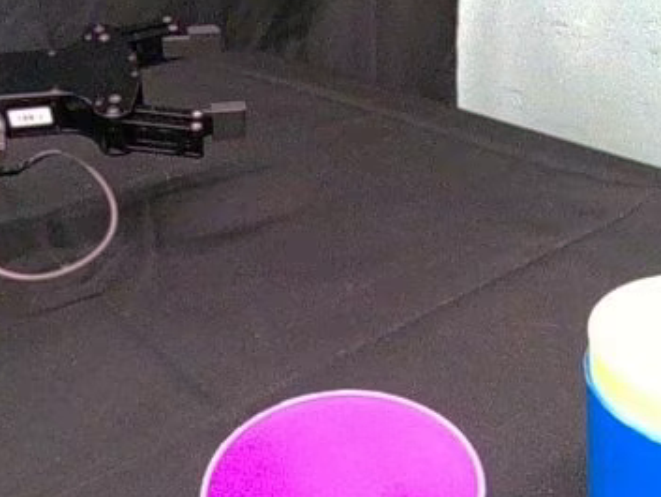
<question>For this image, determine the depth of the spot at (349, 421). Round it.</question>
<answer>19 cm</answer>
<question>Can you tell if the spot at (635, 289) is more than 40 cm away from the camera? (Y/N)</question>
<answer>N</answer>
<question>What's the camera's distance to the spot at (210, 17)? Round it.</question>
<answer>86 cm</answer>
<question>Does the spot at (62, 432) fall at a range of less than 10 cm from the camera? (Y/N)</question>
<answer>N</answer>
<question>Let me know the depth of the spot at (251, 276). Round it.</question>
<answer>42 cm</answer>
